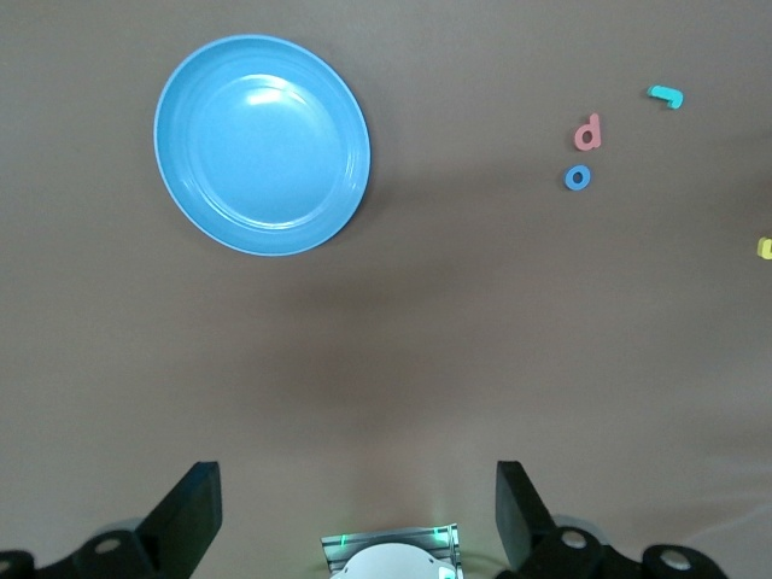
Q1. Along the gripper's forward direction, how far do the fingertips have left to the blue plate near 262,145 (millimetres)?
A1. 299

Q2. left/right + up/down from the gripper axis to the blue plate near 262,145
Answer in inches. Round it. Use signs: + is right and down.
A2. [-4, -7]

